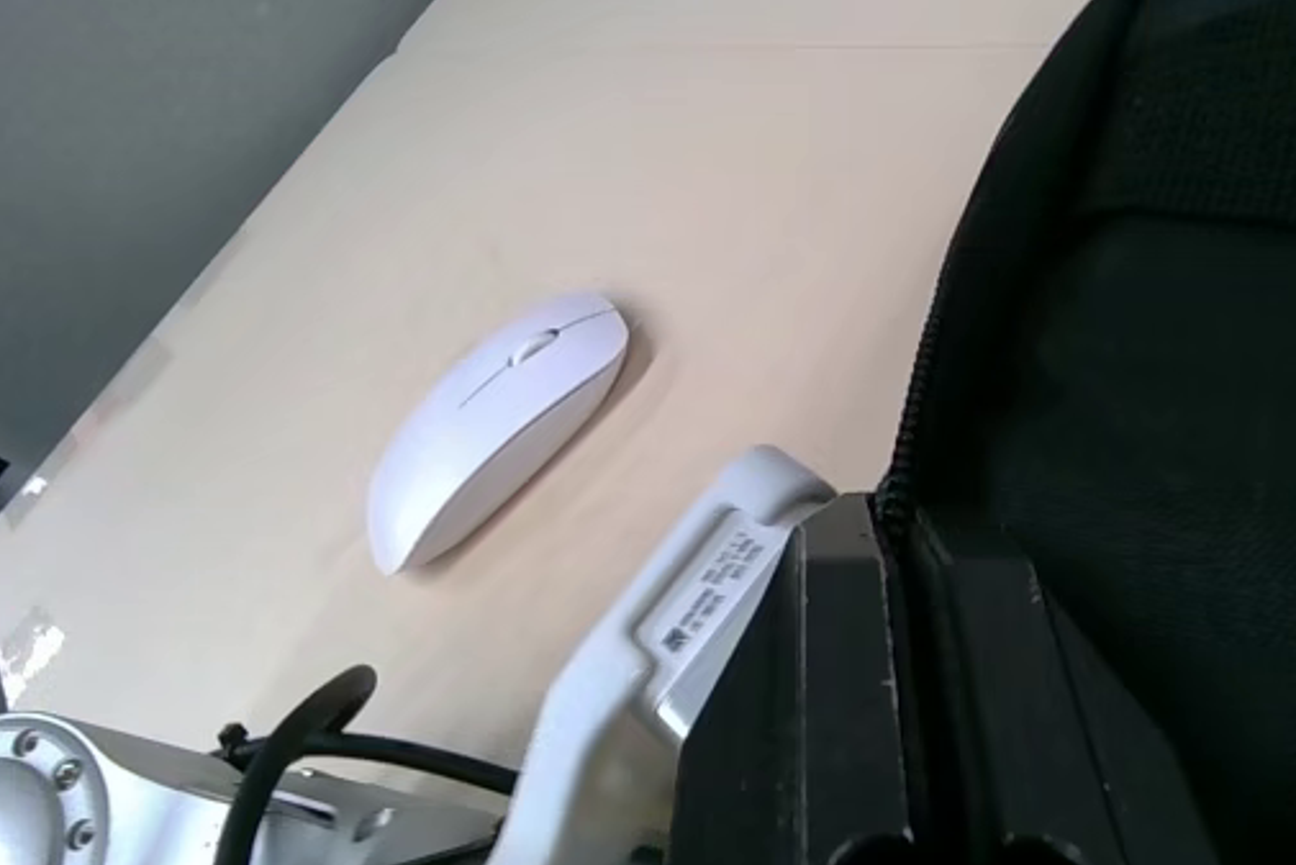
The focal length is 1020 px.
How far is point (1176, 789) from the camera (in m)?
0.062
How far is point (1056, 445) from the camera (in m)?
0.111
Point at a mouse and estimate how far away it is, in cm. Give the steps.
Position in the image: (524, 391)
Opposite edges: (371, 543), (610, 304)
Apparent span = sqrt((610 - 371)**2 + (543 - 304)**2) = 338 px
Actual span ~ 10.4 cm
Distance = focal length * actual span / apparent span = 1020 * 10.4 / 338 = 31.4 cm
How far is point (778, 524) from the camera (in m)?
0.133
